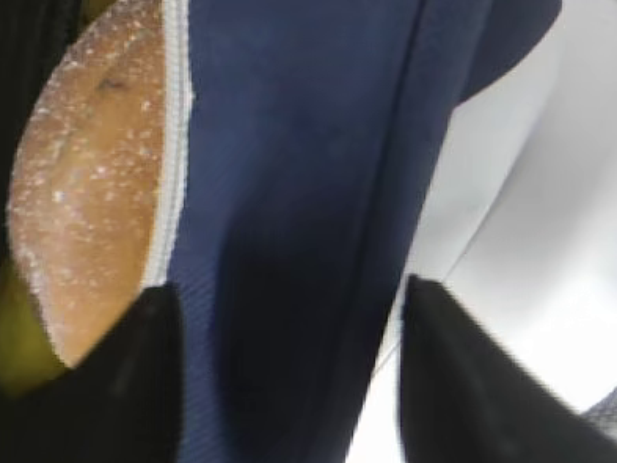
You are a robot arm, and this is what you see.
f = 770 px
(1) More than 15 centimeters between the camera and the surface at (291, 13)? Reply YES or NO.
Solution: NO.
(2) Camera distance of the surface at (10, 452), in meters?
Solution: ~0.076 meters.
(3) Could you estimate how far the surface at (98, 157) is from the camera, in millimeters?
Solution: ~143 millimeters.
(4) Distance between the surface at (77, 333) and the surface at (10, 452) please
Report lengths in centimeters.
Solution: ~8.2 centimeters.
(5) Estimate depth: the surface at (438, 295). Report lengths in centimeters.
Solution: ~11.2 centimeters.
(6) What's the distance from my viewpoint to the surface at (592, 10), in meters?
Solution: ~0.240 meters.
